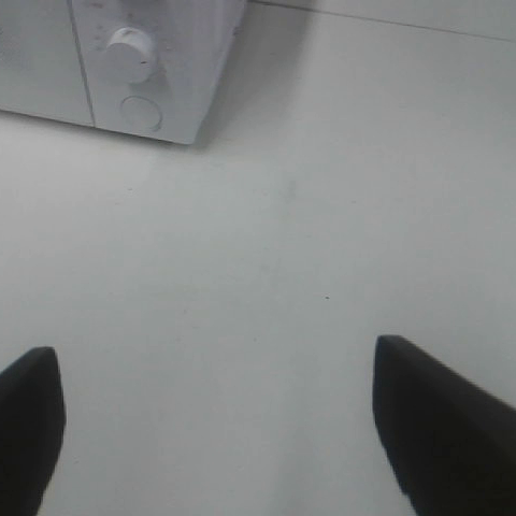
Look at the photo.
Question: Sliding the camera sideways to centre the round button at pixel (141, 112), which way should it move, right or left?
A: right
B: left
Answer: B

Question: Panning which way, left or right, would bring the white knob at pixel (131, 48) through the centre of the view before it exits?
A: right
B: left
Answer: B

